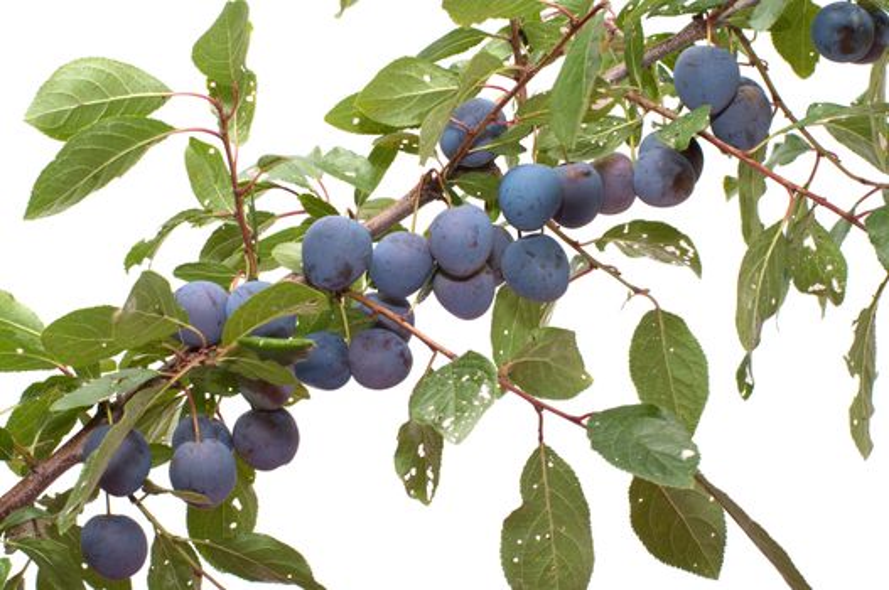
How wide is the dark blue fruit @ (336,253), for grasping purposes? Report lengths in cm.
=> About 2.5 centimeters across.
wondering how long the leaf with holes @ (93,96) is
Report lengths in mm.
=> That's around 47 millimeters.
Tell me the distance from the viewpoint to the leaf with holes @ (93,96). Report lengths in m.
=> Maybe 0.753 meters.
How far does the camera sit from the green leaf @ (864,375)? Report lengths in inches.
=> I'd estimate 33.2 inches.
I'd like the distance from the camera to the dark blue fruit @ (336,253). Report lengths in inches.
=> Maybe 28.4 inches.
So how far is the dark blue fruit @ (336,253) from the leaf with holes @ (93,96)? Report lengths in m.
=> Estimated: 0.107 meters.
